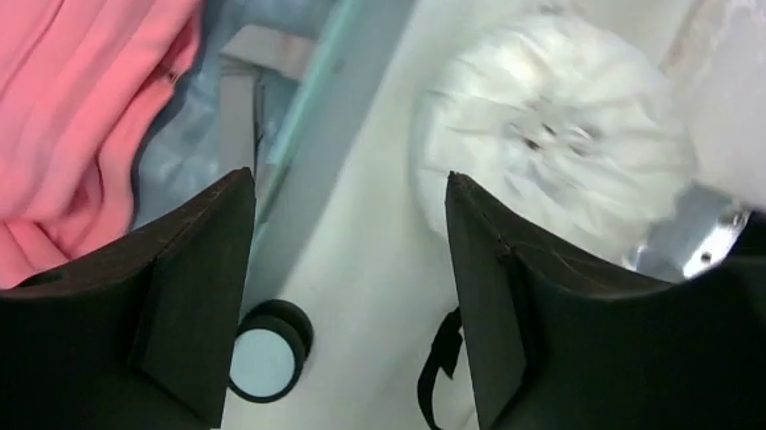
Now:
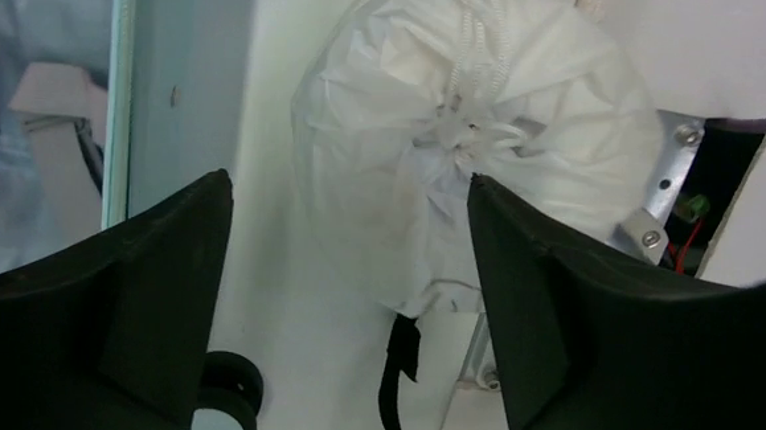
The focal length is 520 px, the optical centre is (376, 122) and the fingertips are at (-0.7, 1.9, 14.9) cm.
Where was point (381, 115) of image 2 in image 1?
[491, 95]
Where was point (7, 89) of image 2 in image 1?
[220, 40]
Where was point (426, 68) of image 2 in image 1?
[530, 70]
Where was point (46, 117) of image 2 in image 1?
[242, 65]
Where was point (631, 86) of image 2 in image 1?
[676, 116]
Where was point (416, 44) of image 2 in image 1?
[528, 53]
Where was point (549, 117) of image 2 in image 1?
[611, 129]
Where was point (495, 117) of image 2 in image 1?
[570, 122]
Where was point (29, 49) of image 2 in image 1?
[250, 14]
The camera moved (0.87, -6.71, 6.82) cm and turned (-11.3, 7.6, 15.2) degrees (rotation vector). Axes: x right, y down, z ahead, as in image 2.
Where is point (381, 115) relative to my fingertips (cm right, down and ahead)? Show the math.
In image 1: (491, 95)
Lens distortion: small
Without the rotation = (491, 95) rotated by (11.3, -7.6, -15.2) degrees = (399, -29)
Parallax in y = -29 - 115 = -144 px
Pixels from centre = -29 - 122 = -151 px
Depth = (focal length · move down - pixels from centre · move ahead) / parallax = (520 · (-6.71) - (-151) · 6.82) / (-144) = (-3489.2 - (-1029.82)) / (-144) = -2459.38 / (-144) = 17.1 cm
Right of the camera = (x - centre x) · depth / focal length = (381 - 376) · 17.1 / 520 = 0.2 cm
Down from the camera = (y - centre y) · depth / focal length = (115 - 122) · 17.1 / 520 = -0.2 cm
From the fingertips = (right, down, depth) - fingertips = (0.2, -0.2, 17.1) - (-0.7, 1.9, 14.9) = (0.9, -2.1, 2.2) cm
Would the fingertips close on that exact spot? no
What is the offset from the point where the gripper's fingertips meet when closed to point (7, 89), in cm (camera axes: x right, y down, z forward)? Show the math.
In image 1: (220, 40)
Lens distortion: small
Without the rotation = (220, 40) rotated by (11.3, -7.6, -15.2) degrees = (100, -17)
Parallax in y = -17 - 89 = -106 px
Pixels from centre = -17 - 122 = -139 px
Depth = (focal length · move down - pixels from centre · move ahead) / parallax = (520 · (-6.71) - (-139) · 6.82) / (-106) = (-3489.2 - (-947.98)) / (-106) = -2541.22 / (-106) = 24.0 cm
Right of the camera ≈ -17.3 cm
Down from the camera ≈ -1.5 cm
From the fingertips = (right, down, depth) - fingertips = (-17.3, -1.5, 24.0) - (-0.7, 1.9, 14.9) = (-16.6, -3.4, 9.1) cm
Would the fingertips close on that exact spot? no
